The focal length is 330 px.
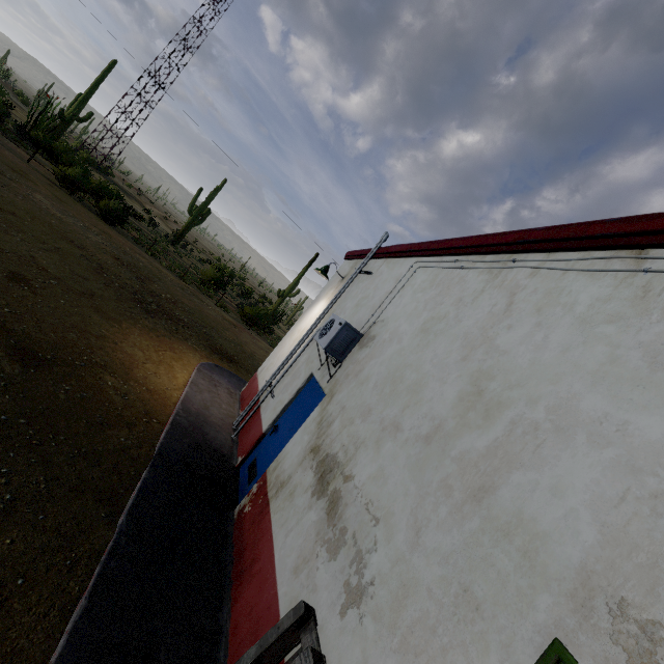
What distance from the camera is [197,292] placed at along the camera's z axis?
67.7 ft

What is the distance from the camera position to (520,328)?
9.09 ft

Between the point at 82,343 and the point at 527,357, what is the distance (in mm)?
6891

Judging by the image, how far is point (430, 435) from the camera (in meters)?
2.81

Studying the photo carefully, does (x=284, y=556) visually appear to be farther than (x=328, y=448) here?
No

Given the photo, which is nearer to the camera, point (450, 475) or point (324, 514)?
point (450, 475)

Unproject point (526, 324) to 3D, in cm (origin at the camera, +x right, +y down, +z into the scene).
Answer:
(161, -6, 274)

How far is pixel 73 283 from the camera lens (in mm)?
7926

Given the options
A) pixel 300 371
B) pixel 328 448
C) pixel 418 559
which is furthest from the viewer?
pixel 300 371

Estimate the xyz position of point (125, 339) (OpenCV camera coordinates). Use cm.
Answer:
(-456, 17, 731)

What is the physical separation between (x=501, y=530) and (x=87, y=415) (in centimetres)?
516

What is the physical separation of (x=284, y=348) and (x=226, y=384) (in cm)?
212

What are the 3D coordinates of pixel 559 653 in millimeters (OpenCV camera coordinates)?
(978, 1379, 1426)

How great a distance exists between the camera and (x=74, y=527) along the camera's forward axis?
3.16 m

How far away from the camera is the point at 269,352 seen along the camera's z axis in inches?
755

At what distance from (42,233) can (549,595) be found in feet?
42.0

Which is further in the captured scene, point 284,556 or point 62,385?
point 62,385

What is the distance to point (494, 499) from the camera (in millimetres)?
2066

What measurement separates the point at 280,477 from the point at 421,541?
8.35ft

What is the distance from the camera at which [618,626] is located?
136 centimetres

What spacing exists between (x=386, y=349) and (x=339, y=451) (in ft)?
4.67

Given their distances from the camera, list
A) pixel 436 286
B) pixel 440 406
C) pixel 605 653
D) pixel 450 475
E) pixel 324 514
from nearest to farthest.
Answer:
pixel 605 653, pixel 450 475, pixel 440 406, pixel 324 514, pixel 436 286

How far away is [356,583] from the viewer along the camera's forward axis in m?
2.47
